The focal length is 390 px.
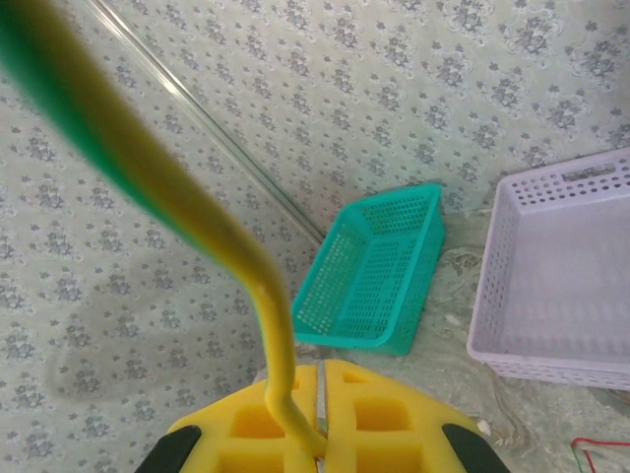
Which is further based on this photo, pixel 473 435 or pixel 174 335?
pixel 174 335

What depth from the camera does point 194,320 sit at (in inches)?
33.71

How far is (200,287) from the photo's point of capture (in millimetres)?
874

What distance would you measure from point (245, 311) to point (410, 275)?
0.475m

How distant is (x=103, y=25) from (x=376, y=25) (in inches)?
22.56

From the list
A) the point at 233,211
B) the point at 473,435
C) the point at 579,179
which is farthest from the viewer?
the point at 233,211

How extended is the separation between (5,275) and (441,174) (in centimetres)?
79.6

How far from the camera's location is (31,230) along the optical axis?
2.204 feet

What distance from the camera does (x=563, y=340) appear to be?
1.665ft

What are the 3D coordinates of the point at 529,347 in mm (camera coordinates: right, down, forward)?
(296, 153, 530)

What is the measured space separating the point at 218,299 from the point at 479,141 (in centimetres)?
64.4

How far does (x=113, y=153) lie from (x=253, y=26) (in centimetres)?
73.1

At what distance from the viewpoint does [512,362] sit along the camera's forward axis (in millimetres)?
455

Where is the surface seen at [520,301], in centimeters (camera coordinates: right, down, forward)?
(31.2, 9.8, 58.4)

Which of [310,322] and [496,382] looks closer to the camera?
[496,382]

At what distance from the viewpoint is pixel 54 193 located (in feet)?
2.300

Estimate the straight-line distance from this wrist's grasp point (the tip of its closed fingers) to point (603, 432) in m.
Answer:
0.493

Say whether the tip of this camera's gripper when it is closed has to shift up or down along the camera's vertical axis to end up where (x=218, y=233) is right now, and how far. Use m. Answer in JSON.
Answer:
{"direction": "up", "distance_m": 0.036}

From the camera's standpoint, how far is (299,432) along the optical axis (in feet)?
0.200

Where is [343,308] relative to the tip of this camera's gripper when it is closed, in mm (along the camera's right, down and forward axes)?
(56, 119, 736)

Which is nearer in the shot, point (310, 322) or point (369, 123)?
point (369, 123)

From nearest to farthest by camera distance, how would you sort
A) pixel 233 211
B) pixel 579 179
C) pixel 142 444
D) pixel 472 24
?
pixel 472 24 → pixel 579 179 → pixel 142 444 → pixel 233 211

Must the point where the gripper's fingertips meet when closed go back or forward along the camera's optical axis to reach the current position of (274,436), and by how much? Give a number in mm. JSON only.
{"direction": "back", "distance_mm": 24}

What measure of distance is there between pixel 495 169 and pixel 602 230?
189 mm

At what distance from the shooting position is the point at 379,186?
854mm

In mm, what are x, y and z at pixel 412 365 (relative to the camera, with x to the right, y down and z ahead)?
(160, 212, 636)

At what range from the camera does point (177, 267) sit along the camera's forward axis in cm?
84.3
